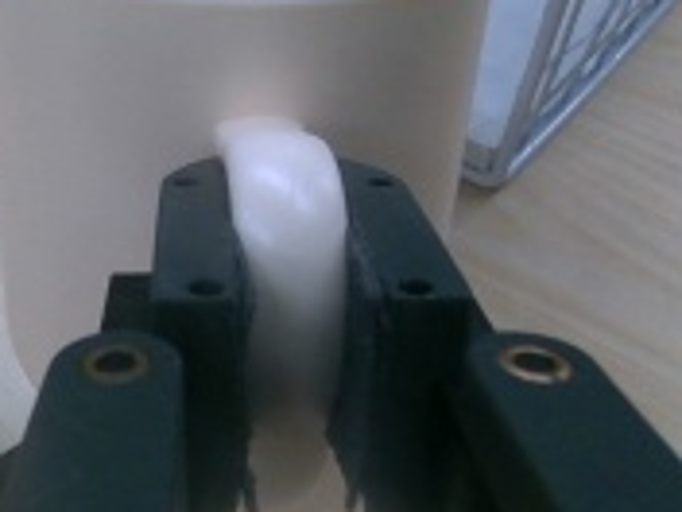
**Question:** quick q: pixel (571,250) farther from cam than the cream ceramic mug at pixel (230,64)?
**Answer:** yep

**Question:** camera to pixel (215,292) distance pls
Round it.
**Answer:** 8 cm

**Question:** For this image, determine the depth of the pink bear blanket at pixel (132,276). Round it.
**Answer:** not in the image

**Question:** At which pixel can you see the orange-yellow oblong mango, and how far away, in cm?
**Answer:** not in frame

